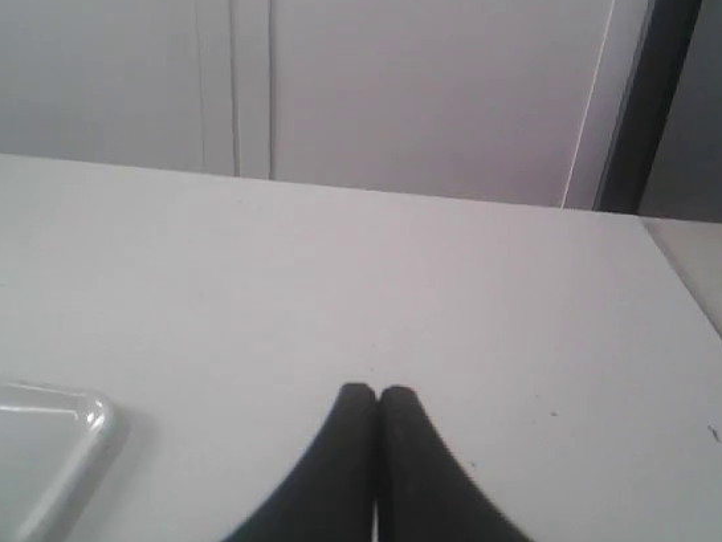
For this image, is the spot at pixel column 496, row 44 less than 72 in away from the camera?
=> Yep
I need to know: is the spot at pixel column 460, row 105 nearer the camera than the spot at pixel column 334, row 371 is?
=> Nope
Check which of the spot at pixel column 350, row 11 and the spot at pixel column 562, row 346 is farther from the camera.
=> In this photo, of the spot at pixel column 350, row 11 and the spot at pixel column 562, row 346, the more distant one is the spot at pixel column 350, row 11.
